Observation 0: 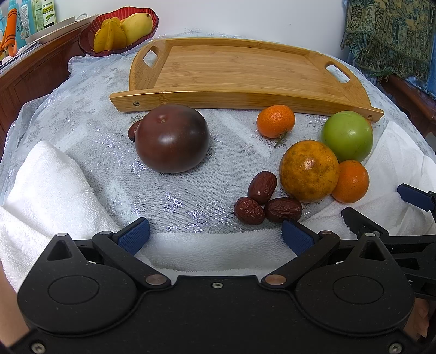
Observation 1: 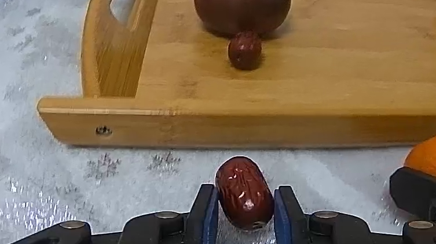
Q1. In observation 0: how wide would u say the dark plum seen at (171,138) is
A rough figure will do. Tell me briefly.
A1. 64 millimeters, roughly.

